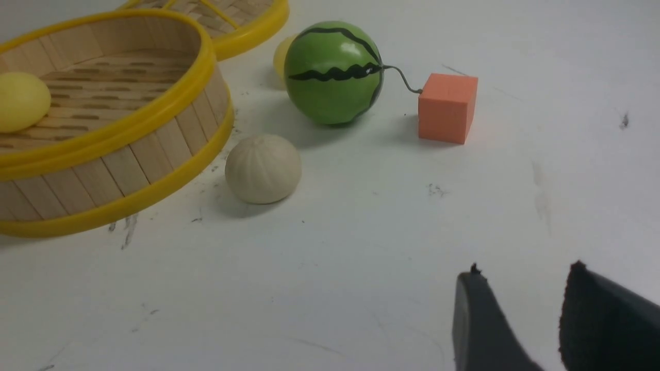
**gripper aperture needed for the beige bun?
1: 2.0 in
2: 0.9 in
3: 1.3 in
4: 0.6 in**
1: 2.0 in

